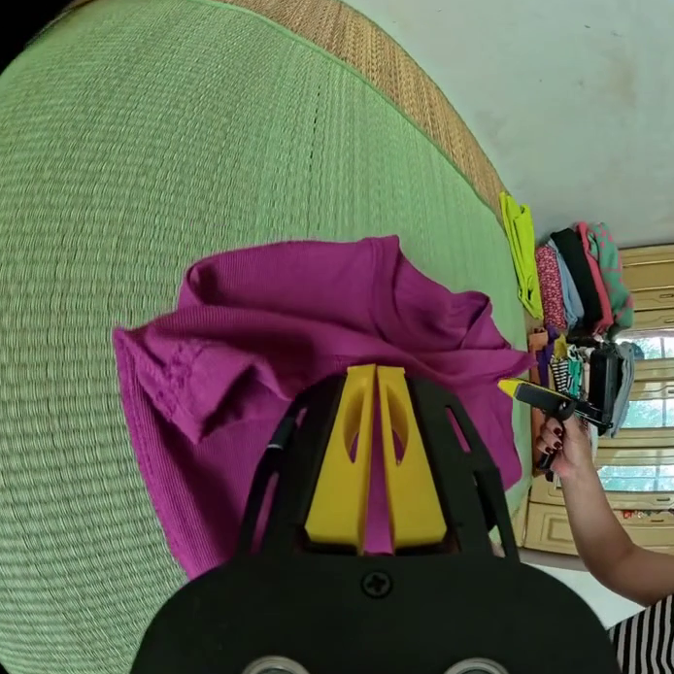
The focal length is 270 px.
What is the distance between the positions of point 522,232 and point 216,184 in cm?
94.4

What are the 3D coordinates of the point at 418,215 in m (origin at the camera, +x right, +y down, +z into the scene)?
(0.101, -0.163, 0.333)

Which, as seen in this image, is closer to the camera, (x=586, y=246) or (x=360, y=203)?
(x=360, y=203)

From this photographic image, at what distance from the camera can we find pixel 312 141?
0.223 metres

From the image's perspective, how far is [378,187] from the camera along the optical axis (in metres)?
0.282

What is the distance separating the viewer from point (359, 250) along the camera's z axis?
20.8cm

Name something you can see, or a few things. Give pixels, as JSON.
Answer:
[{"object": "green woven mat", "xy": [101, 244]}, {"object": "white wall", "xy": [587, 50]}]

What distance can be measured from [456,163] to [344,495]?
639 mm

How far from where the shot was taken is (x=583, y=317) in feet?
3.026

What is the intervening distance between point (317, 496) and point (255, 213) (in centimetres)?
18.0

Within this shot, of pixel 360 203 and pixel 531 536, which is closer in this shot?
pixel 360 203

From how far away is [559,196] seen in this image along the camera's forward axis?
0.811m

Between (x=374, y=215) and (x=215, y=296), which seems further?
(x=374, y=215)

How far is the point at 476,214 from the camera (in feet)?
1.695

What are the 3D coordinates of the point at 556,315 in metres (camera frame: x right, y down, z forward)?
(0.952, -0.132, 0.955)

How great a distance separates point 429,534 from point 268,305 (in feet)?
0.512

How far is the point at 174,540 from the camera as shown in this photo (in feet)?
0.338

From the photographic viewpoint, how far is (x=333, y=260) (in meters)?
0.197
